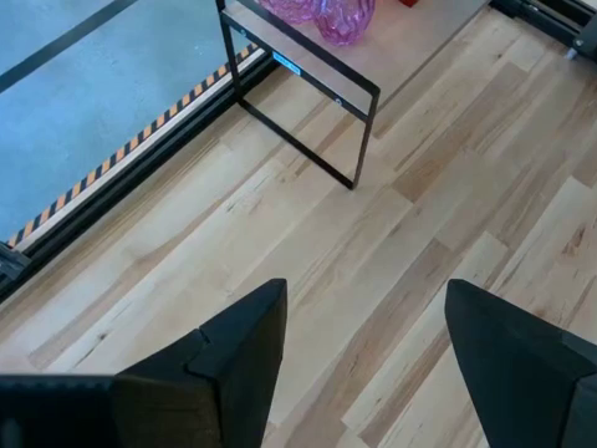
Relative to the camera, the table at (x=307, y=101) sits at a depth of 56.2 cm.
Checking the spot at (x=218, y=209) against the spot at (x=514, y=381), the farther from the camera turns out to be the spot at (x=218, y=209).
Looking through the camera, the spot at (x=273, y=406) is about 42.1 cm away.
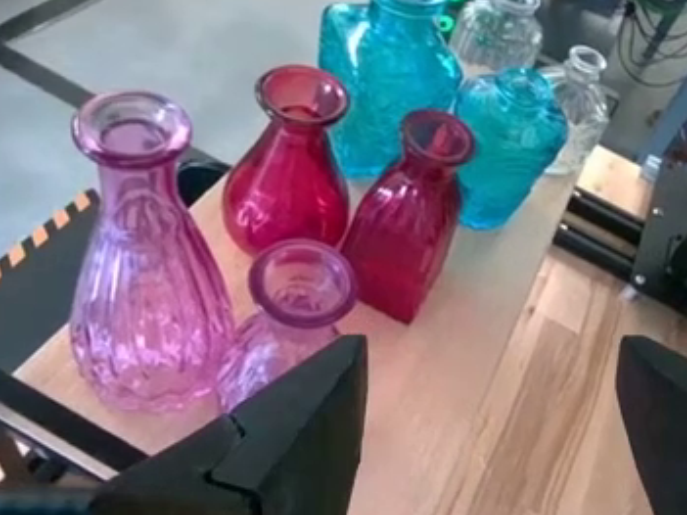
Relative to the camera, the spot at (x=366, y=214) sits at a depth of 31.6 cm.
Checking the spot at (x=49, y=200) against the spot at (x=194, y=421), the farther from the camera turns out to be the spot at (x=49, y=200).
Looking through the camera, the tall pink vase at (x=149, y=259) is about 24.7 cm away.
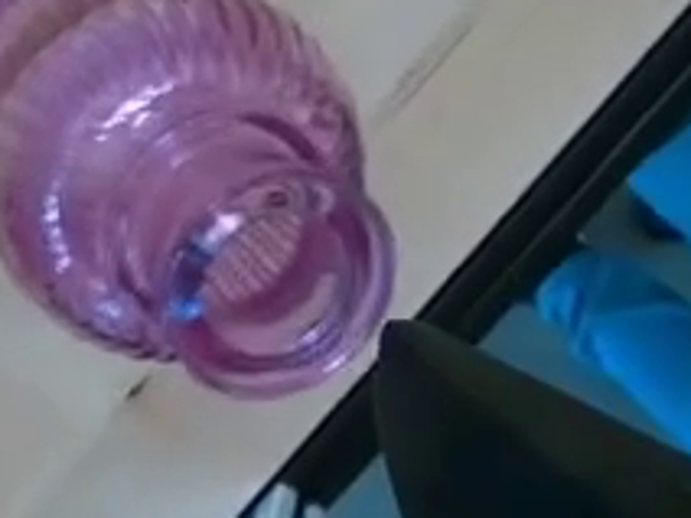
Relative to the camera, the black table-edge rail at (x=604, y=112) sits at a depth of 29.9 cm.
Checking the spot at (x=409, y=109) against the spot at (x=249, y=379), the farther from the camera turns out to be the spot at (x=409, y=109).
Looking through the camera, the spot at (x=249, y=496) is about 30.3 cm away.
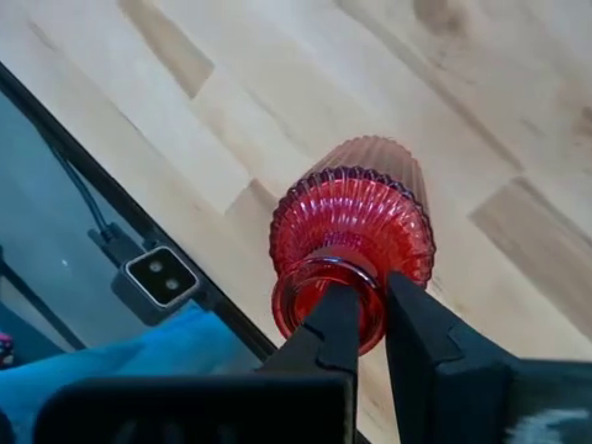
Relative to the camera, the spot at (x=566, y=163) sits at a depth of 21.3 cm.
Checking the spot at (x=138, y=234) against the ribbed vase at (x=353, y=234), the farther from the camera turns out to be the spot at (x=138, y=234).
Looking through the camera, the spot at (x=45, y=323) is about 185.9 cm away.
